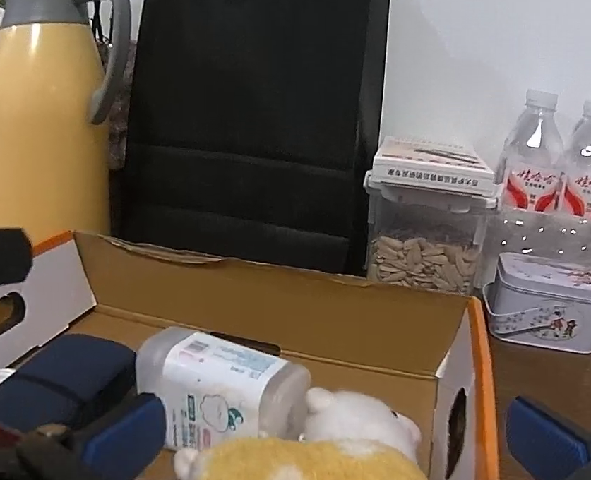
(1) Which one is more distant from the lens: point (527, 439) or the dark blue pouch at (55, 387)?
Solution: the dark blue pouch at (55, 387)
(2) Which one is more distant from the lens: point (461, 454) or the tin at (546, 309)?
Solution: the tin at (546, 309)
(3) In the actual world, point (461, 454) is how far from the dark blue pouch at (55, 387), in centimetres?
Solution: 22.1 cm
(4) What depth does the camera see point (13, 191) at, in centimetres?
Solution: 41.9 cm
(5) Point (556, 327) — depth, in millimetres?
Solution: 420 mm
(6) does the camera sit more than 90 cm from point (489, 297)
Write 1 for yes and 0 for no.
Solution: 0
